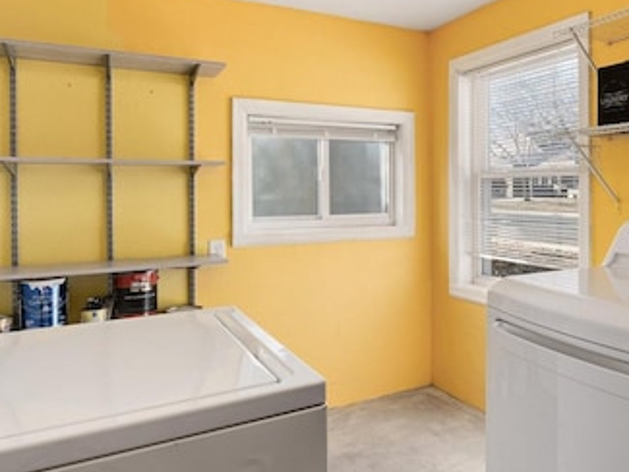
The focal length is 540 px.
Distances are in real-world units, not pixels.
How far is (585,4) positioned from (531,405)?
1798mm

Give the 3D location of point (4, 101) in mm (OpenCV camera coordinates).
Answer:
(-1341, -617, 2785)

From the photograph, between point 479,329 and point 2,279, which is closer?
point 2,279

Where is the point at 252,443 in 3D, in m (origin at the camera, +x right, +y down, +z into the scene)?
(-0.09, 0.35, 1.00)

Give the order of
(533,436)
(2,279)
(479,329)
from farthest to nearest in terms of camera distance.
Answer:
(479,329), (2,279), (533,436)

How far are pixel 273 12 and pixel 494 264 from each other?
6.33 ft

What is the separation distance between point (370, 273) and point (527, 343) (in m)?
1.96

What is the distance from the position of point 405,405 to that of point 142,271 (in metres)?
1.67

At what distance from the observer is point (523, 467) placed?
4.90 ft

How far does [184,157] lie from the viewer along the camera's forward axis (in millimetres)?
3039

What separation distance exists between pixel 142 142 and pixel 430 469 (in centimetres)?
213

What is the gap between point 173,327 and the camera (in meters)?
1.50

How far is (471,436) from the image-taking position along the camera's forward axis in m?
2.82

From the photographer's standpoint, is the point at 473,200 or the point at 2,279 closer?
the point at 2,279

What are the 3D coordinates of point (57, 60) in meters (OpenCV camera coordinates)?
(-1.16, -0.83, 2.83)

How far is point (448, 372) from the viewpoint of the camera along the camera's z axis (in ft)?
11.1

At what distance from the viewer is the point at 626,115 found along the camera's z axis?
1834 millimetres

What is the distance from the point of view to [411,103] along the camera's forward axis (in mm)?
3412

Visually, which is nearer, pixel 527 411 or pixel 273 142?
pixel 527 411

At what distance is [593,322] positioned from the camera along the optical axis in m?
1.23

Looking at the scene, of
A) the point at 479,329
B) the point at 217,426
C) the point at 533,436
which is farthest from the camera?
the point at 479,329

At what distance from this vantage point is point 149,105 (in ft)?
9.72

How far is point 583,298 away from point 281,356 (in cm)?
77
